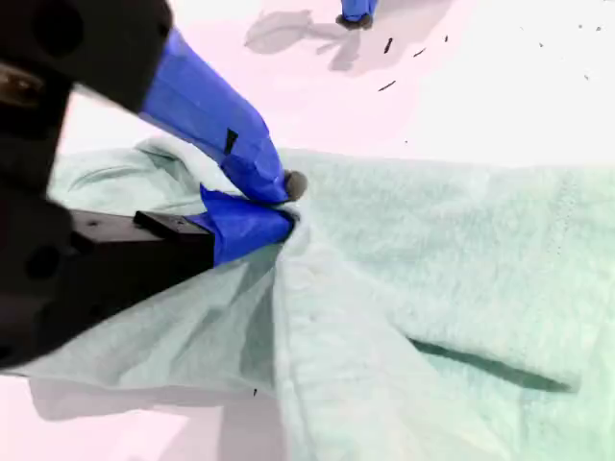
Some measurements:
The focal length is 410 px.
Tell me how far into the scene the spot at (19, 446) sits, measured from the camera.
(A) 10.9 cm
(B) 18.6 cm
(C) 6.4 cm
(D) 3.7 cm
(B) 18.6 cm
Depth reading at the spot at (72, 423)?
(A) 168.1 cm
(B) 38.4 cm
(C) 18.4 cm
(D) 80.4 cm
(C) 18.4 cm
The spot at (262, 438) is how far from the camera?
(A) 22.2 cm
(B) 15.3 cm
(B) 15.3 cm
Looking at this photo, what's the depth of the spot at (520, 109)?
(A) 94.3 cm
(B) 21.1 cm
(C) 44.6 cm
(D) 10.0 cm
(B) 21.1 cm
From the camera, how far is the spot at (51, 389)?
(A) 19.6 cm
(B) 9.4 cm
(C) 4.5 cm
(A) 19.6 cm
Estimate how far from the lens the spot at (53, 398) is.
(A) 19.3 cm
(B) 28.0 cm
(A) 19.3 cm
So how far away from us is the spot at (4, 446) in this picture?
(A) 18.8 cm
(B) 29.6 cm
(A) 18.8 cm
